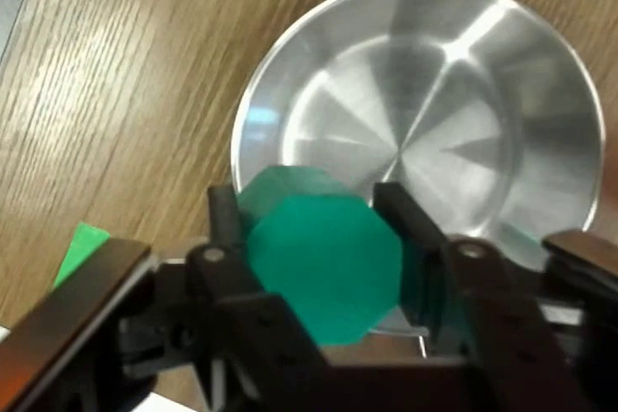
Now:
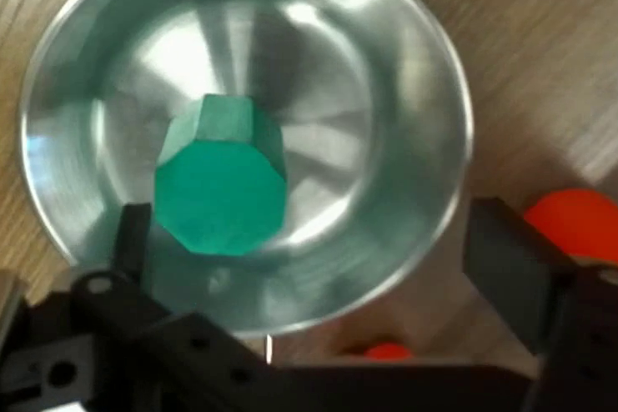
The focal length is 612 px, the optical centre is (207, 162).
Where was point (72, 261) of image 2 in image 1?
hidden
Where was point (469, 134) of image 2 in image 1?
[598, 102]
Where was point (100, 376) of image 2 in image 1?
on the gripper
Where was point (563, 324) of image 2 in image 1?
on the gripper
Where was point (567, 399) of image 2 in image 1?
on the gripper
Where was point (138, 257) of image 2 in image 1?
on the gripper
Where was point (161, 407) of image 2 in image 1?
on the gripper
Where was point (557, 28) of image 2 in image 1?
out of view
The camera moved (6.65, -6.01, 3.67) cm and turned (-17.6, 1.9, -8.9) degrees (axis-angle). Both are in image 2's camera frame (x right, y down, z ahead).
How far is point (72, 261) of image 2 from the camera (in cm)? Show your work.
Match in image 1: hidden, so can't triangulate
Depth by eye ≈ 22.1 cm
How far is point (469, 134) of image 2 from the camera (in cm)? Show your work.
Match in image 1: (598, 102)
Lens distortion: small
Without the rotation = (598, 102) rotated by (17.6, -1.9, 8.9) degrees = (614, -31)
Parallax in y = -31 − 134 = -165 px
Pixels from centre = -31 − 162 = -193 px
Depth = (focal length × move down − pixels from centre × move ahead) / parallax = (612 × (-6.01) − (-193) × 3.67) / (-165) = (-3678.12 − (-708.31)) / (-165) = -2969.81 / (-165) = 18.0 cm
